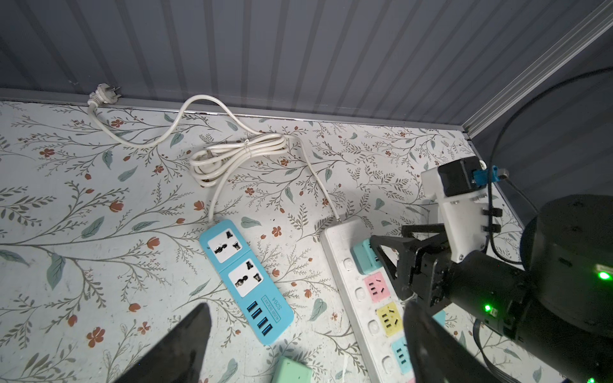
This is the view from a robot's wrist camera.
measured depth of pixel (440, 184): 22 cm.
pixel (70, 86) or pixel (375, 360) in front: Pixel (375, 360).
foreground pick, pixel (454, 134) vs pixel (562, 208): Pixel (562, 208).
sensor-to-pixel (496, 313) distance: 18 cm.
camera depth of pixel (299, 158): 44 cm.
